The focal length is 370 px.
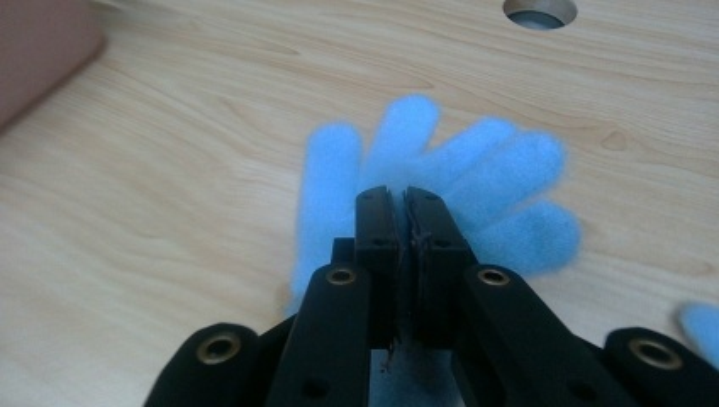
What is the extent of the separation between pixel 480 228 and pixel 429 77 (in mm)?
112

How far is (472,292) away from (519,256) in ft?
0.35

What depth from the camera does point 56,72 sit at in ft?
0.83

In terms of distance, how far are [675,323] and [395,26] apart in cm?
23.5

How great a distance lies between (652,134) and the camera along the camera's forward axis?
0.642 feet

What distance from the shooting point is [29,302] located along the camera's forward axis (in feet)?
0.58

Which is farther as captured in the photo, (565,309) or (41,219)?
(41,219)

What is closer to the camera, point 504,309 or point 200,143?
point 504,309

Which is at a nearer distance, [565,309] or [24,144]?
[565,309]

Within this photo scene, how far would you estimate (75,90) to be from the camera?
0.26 metres

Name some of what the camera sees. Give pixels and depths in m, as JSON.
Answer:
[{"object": "light-blue glove", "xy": [473, 170], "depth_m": 0.187}]

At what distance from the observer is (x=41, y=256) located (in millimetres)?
190

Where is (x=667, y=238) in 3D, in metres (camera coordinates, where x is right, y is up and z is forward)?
(0.140, -0.015, 0.166)

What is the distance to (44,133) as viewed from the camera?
9.37 inches

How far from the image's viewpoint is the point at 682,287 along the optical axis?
15.4cm

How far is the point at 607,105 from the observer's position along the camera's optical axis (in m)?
0.21

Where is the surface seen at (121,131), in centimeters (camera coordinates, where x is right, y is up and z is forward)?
(-15.1, 4.6, 23.3)

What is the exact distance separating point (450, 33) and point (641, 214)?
165 millimetres
